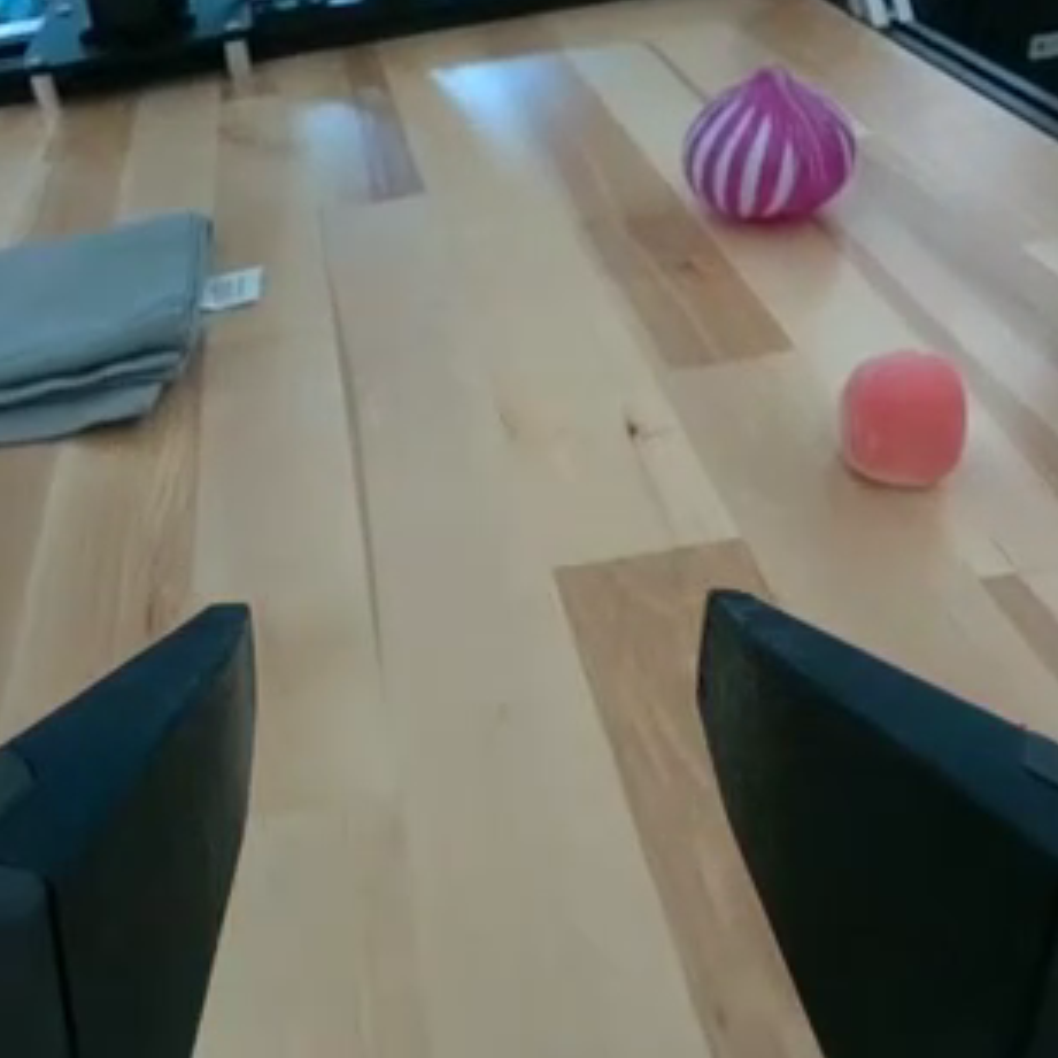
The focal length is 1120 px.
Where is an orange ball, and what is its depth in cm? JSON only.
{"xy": [901, 418], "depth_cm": 26.4}
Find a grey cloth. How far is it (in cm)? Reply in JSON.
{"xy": [22, 342], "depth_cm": 36.9}
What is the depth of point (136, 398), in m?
0.345
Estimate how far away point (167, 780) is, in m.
0.076
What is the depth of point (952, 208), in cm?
38.8
